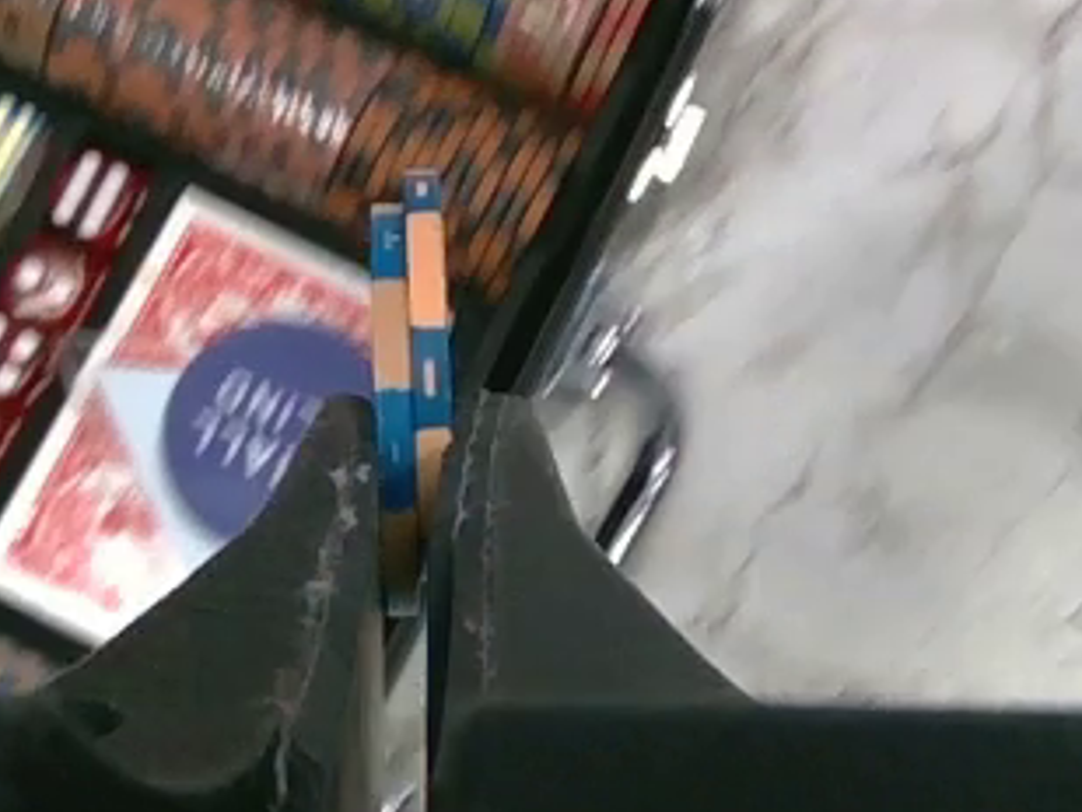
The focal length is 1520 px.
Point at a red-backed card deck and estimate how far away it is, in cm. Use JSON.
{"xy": [222, 358], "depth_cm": 30.6}
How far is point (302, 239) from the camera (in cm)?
32.6
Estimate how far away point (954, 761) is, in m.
0.033
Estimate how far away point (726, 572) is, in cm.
33.6
